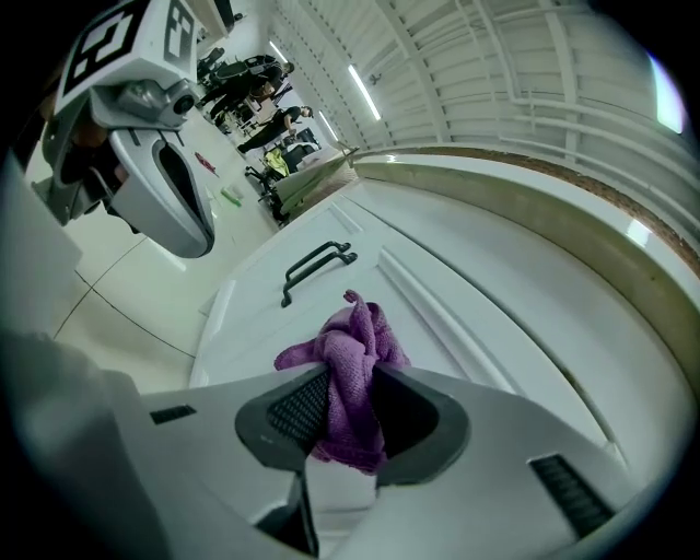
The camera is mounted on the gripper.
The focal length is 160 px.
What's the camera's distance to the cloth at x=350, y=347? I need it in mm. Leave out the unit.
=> 102
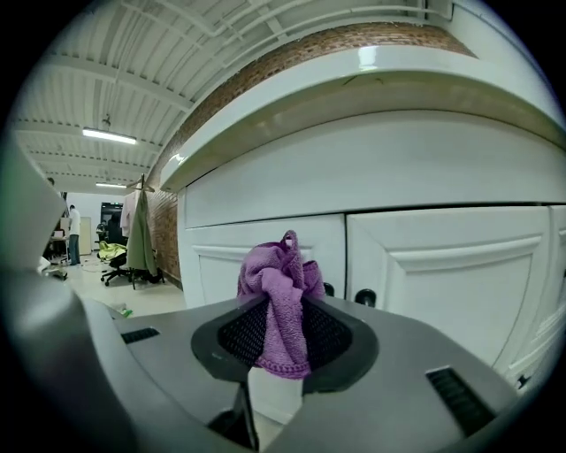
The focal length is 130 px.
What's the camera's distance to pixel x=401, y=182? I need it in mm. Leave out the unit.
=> 84
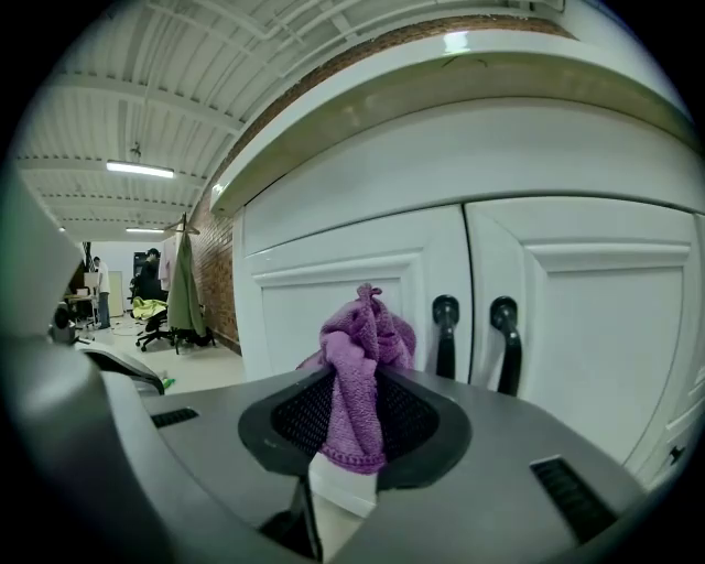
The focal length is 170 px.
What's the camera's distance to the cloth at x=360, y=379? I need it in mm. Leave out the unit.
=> 85
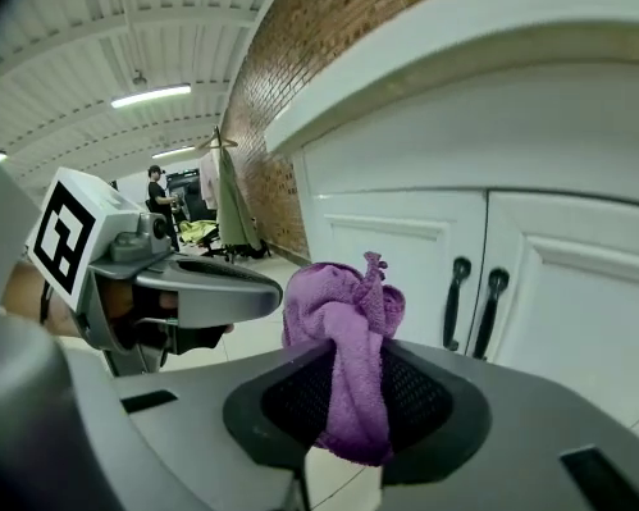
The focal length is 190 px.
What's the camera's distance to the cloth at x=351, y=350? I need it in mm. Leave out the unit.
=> 91
